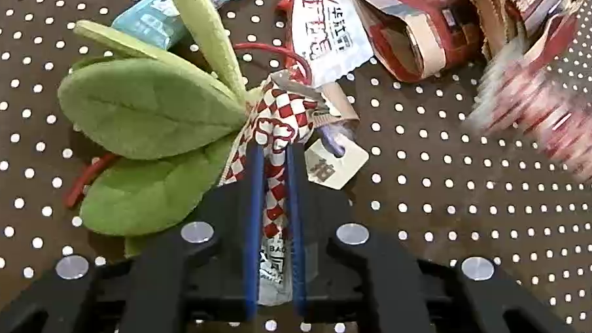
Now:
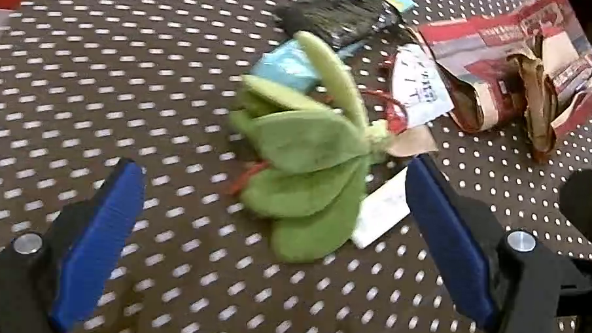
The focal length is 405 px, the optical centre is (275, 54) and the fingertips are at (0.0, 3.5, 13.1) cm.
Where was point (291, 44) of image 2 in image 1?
out of view
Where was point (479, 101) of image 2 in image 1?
[415, 39]
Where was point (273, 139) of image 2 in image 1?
[88, 109]
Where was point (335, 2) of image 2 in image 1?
out of view
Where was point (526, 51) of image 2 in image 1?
out of view
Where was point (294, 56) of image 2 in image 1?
[159, 7]
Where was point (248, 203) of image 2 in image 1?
[84, 211]
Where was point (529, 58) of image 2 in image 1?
out of view
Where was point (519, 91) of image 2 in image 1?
[472, 21]
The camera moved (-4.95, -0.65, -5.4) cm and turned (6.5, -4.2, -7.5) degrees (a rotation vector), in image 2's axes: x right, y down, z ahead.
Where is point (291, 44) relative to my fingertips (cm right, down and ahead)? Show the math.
Match in image 1: out of view, so can't triangulate
Depth ≈ 23.7 cm
Right of the camera = (x - centre x) × depth / focal length = (291 - 275) × 23.7 / 405 = 0.9 cm
Down from the camera = (y - centre y) × depth / focal length = (44 - 54) × 23.7 / 405 = -0.6 cm
From the fingertips = (right, down, depth) - fingertips = (0.9, -0.6, 23.7) - (0.0, 3.5, 13.1) = (0.9, -4.1, 10.6) cm
Would the fingertips close on that exact spot? no
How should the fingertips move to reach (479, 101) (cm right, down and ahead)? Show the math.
Match in image 1: (415, 39)
Lens distortion: too large to triangulate
Depth ≈ 22.2 cm
Right of the camera ≈ 12.4 cm
Down from the camera ≈ 2.8 cm
From the fingertips = (right, down, depth) - fingertips = (12.4, 2.8, 22.2) - (0.0, 3.5, 13.1) = (12.4, -0.7, 9.1) cm
Would the fingertips close on that exact spot? no
